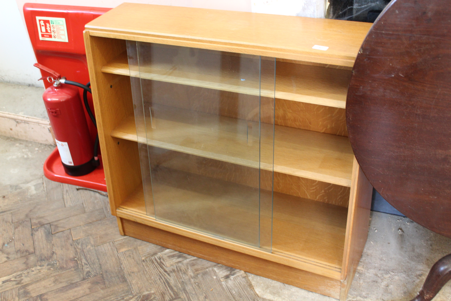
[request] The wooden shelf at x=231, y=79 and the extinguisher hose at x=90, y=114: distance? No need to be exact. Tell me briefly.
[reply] They're about 88 centimetres apart.
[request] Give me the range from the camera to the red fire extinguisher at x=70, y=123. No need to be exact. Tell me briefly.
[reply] Depth: 256 centimetres.
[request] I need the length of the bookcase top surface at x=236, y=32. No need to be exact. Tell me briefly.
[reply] 85 centimetres.
